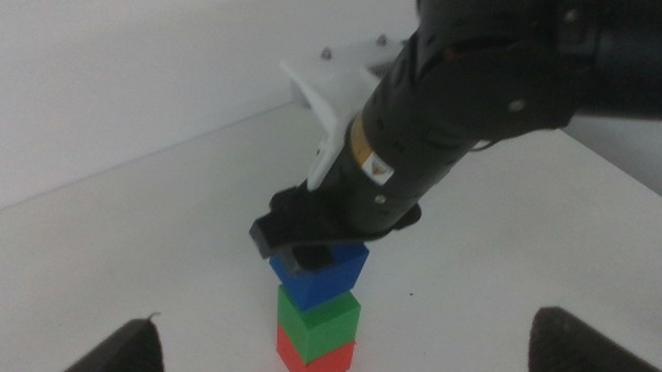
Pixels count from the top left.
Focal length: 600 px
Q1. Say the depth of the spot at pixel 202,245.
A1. 64 cm

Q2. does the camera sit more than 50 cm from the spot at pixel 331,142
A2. no

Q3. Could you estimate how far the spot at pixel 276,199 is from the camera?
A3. 39 cm

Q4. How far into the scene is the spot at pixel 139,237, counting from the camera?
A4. 64 cm

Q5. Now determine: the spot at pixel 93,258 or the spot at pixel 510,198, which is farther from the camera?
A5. the spot at pixel 510,198

